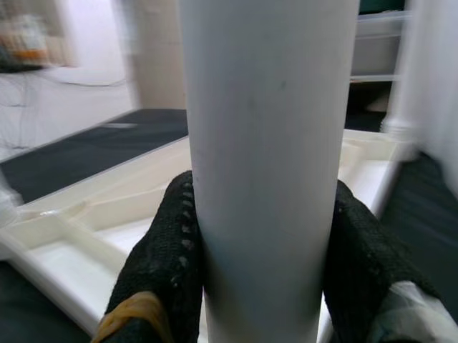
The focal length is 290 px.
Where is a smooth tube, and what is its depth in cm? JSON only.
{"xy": [268, 62], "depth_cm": 5.2}
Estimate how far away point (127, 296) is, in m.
0.055
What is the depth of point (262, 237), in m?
0.061
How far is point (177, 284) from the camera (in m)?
0.055
